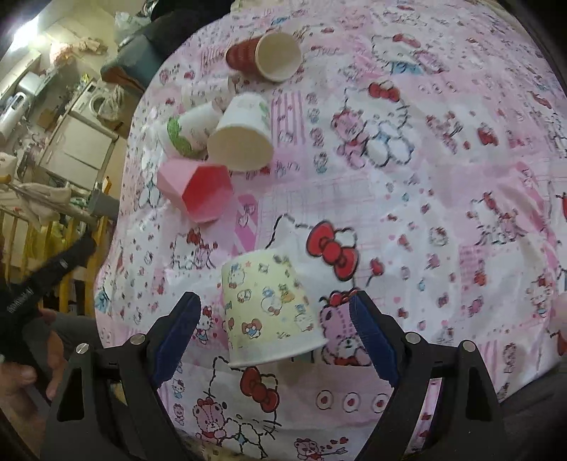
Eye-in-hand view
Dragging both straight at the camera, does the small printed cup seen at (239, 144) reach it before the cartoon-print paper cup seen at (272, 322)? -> No
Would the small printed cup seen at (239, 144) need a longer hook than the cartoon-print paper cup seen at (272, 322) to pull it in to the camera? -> Yes
